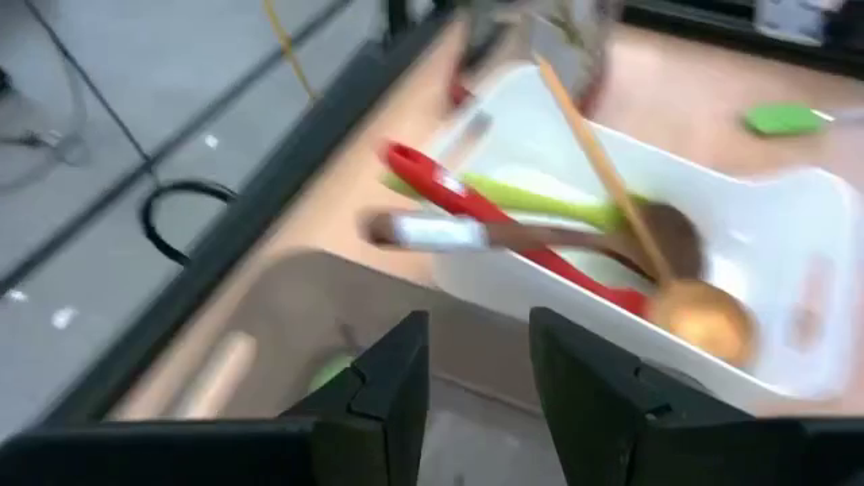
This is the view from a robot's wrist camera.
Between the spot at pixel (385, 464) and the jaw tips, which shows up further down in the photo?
The spot at pixel (385, 464).
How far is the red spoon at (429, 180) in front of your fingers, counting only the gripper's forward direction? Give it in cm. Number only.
8.7
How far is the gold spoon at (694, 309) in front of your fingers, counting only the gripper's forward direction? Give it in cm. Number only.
10.9
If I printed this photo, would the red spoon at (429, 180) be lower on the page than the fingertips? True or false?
False.
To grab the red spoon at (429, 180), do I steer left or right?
left
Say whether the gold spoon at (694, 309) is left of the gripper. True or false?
False.
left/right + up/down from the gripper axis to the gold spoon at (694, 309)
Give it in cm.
12.7 to the right, then 5.4 down
